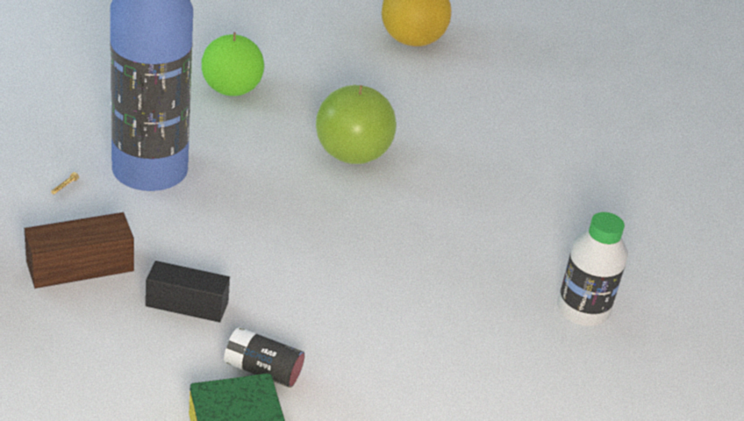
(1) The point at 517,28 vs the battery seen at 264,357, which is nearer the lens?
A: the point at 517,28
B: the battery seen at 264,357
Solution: B
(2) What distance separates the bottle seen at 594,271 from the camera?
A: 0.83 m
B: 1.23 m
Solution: B
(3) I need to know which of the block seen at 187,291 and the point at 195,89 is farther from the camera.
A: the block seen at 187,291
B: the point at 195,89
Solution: B
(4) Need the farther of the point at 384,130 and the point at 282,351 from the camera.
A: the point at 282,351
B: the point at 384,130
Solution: B
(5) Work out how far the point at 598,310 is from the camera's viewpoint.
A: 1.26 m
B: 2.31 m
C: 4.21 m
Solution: A
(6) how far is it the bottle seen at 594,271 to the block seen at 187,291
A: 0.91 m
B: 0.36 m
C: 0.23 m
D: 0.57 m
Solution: B
